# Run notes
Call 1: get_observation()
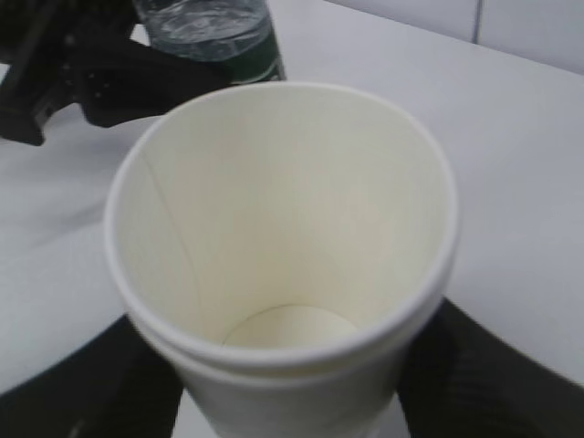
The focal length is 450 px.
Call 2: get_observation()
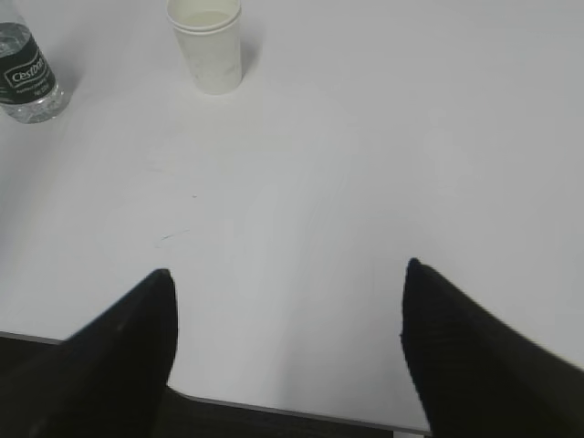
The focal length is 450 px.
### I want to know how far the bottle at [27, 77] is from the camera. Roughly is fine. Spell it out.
Forty-one centimetres.

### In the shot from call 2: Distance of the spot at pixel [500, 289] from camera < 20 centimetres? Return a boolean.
False

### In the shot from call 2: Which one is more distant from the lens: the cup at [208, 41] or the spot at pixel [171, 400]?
The cup at [208, 41].

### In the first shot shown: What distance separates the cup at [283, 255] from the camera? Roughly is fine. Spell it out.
Fifteen centimetres.

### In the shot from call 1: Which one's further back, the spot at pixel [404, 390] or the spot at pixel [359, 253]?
The spot at pixel [359, 253].

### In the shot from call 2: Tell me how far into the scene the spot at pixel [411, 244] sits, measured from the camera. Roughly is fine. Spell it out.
Thirty-eight centimetres.

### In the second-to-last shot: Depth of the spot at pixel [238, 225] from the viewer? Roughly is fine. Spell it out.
Thirteen centimetres.

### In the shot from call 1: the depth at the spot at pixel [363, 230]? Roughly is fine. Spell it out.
Thirteen centimetres.

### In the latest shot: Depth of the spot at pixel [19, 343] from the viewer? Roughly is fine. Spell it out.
Thirty-four centimetres.

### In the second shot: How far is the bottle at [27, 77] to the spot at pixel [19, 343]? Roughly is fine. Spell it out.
Twenty-three centimetres.

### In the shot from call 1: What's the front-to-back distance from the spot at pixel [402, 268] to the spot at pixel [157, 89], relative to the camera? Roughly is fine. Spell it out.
Twelve centimetres.

